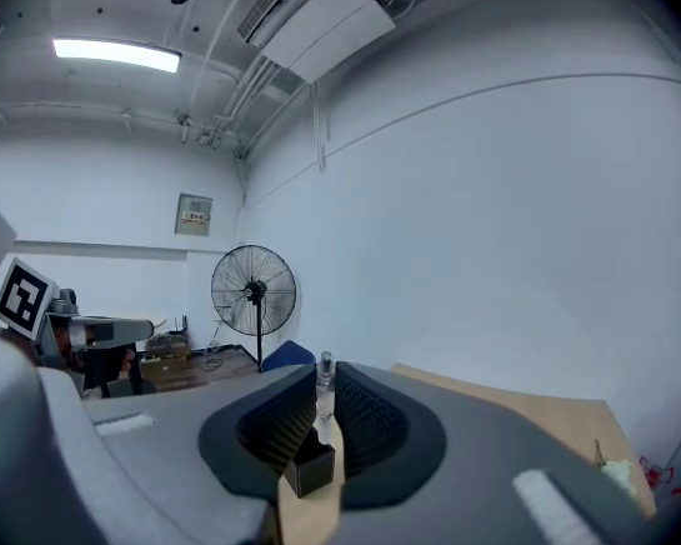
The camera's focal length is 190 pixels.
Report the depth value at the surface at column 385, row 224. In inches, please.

40.9 in

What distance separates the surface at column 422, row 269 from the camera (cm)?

89.3 cm

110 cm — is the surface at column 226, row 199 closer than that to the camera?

nope

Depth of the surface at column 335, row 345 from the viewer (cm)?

125.2 cm

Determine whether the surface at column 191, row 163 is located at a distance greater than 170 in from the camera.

nope

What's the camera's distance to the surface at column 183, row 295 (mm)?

2020 mm

